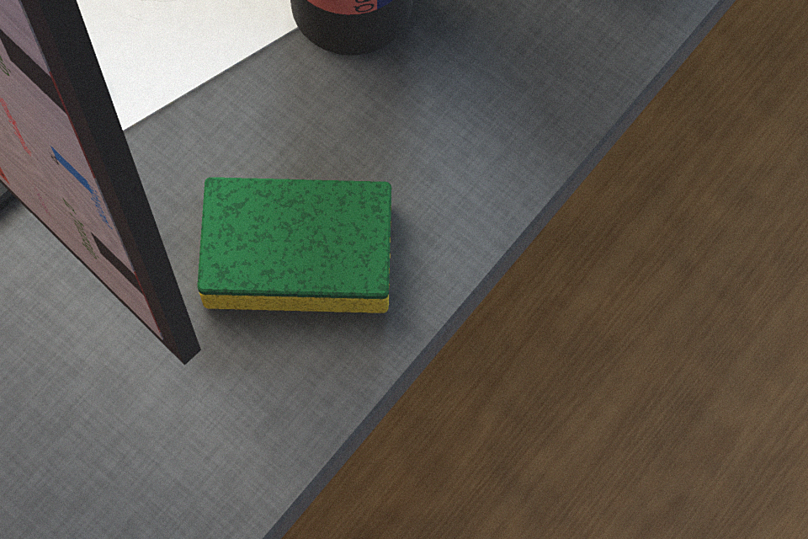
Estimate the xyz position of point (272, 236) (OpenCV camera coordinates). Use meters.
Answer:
(-0.059, -0.015, 0.710)

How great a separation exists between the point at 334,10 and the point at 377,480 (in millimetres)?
676

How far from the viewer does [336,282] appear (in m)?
0.703

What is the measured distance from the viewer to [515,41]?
0.775 meters

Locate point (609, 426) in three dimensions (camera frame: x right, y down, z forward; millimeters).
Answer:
(177, 135, 1355)

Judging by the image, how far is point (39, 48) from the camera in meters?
0.353

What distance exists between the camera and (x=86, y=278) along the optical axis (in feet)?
2.393

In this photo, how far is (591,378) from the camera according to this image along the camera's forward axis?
1.370m

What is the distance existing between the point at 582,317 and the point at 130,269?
933mm

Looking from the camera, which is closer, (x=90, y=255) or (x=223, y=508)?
(x=90, y=255)

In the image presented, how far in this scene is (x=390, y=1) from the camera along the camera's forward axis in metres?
0.734

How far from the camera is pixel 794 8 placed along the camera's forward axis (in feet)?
4.919

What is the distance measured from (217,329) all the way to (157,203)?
69mm

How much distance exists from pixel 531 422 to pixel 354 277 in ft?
2.223

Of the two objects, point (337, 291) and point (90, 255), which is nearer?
point (90, 255)

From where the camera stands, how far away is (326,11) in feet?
2.405

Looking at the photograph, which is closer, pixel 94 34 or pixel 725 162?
pixel 94 34
